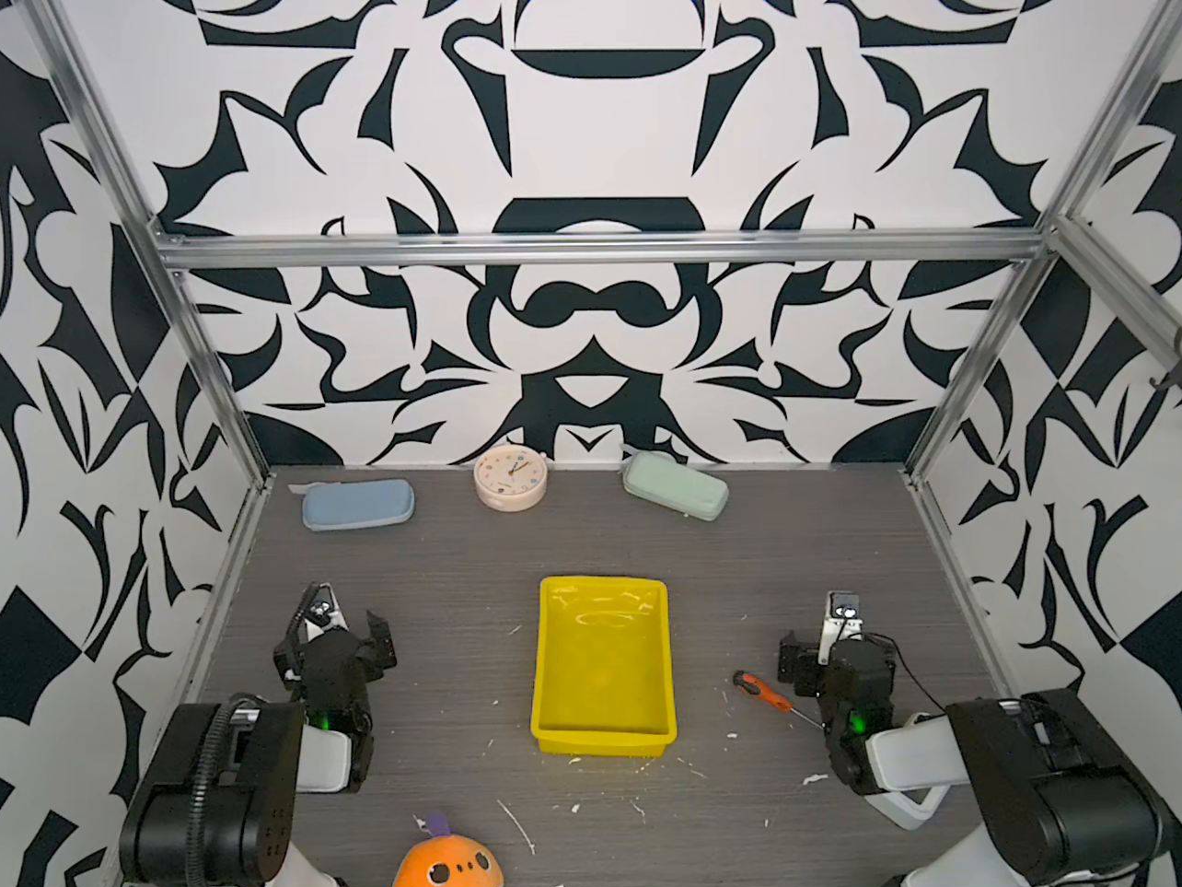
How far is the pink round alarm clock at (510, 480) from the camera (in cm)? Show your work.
Real span ≈ 13.1 cm
Edges: (471, 480), (549, 480)
Apparent span = 549 - 471 = 78 px
Focal length ≈ 700 px
Distance from the camera = focal length * real span / apparent span = 700 * 13.1 / 78 = 117.6 cm
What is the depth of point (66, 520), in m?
0.808
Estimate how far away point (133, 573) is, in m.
0.935
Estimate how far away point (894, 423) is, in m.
1.208
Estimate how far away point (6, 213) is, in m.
0.720
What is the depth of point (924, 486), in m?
1.270
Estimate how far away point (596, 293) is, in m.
1.031
